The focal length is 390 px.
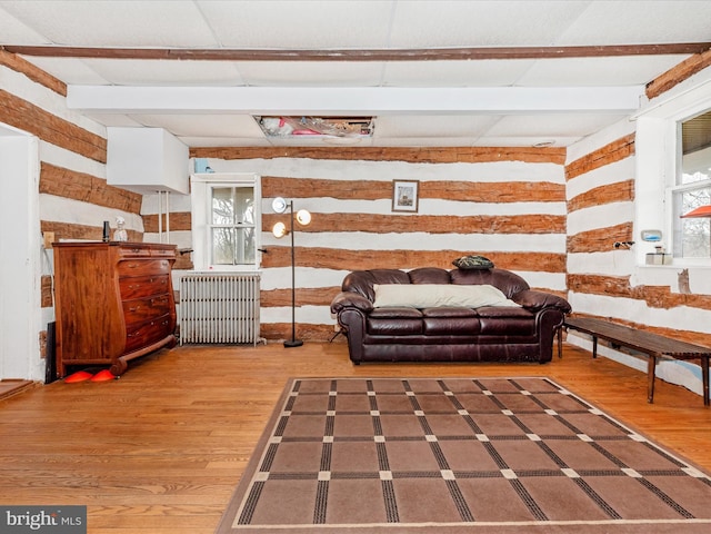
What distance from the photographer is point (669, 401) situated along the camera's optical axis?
284 cm

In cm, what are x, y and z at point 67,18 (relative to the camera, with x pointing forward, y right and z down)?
(244, -179, -154)

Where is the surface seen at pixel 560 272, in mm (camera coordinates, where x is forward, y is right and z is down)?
(4953, 2583, 63)

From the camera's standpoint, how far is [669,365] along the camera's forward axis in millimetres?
3262

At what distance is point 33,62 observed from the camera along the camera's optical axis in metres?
3.05

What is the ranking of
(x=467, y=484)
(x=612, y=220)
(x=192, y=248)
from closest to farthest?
(x=467, y=484)
(x=612, y=220)
(x=192, y=248)

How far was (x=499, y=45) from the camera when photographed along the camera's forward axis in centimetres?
276

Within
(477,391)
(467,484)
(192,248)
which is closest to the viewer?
(467,484)

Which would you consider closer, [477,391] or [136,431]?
[136,431]

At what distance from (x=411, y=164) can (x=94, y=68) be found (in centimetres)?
332

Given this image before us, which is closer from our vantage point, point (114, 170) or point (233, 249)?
point (114, 170)

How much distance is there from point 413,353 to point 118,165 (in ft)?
11.8

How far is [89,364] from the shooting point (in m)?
3.34

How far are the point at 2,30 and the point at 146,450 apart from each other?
2.83m

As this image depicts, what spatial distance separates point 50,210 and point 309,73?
8.09 feet

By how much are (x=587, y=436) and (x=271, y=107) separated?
11.0 feet

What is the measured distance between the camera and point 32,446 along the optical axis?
85.4 inches

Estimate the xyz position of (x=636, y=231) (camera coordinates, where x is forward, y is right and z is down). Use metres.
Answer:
(3.61, 2.58, -0.32)

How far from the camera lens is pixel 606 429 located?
2336 millimetres

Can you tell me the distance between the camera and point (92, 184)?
152 inches

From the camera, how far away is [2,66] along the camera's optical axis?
2840mm

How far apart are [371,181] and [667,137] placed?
293cm

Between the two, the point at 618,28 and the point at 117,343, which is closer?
the point at 618,28
